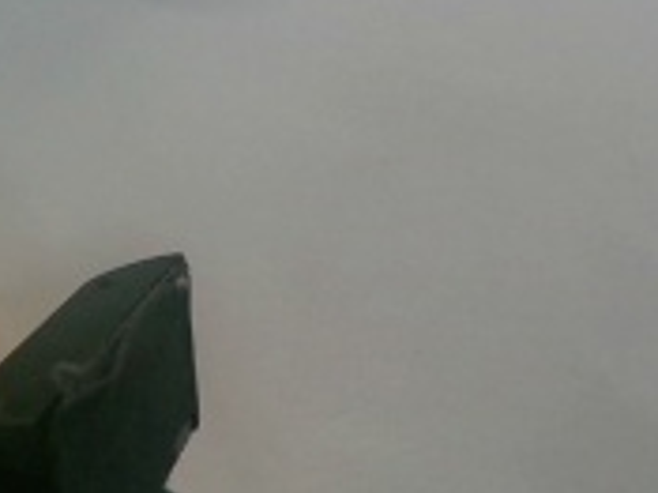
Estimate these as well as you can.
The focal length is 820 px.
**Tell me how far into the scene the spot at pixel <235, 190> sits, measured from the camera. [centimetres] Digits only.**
22.4

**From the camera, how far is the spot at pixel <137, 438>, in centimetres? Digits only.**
8.2

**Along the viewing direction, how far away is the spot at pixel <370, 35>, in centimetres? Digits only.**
25.0

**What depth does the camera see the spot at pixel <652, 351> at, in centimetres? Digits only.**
18.7

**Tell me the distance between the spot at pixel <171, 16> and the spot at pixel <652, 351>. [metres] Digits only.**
0.175

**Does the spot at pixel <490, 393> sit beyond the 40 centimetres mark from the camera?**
No

